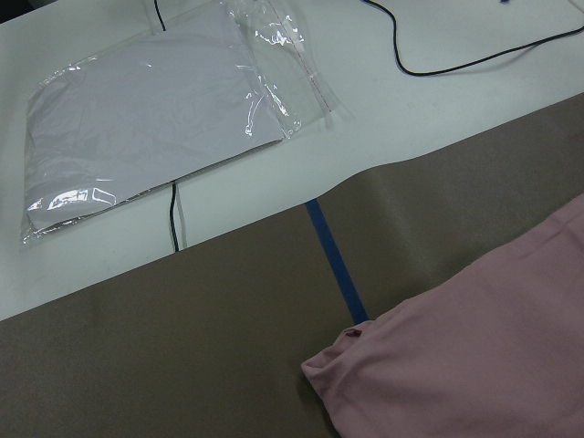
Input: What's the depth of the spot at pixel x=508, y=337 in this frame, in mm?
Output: 266 mm
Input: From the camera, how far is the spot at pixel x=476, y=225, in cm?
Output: 30.6 cm
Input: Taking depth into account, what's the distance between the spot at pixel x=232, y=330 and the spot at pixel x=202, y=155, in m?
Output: 0.284 m
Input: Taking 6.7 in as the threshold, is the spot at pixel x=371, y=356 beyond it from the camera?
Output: yes
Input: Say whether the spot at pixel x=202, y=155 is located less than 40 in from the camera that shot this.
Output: yes
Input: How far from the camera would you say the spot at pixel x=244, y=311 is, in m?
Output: 0.310 m
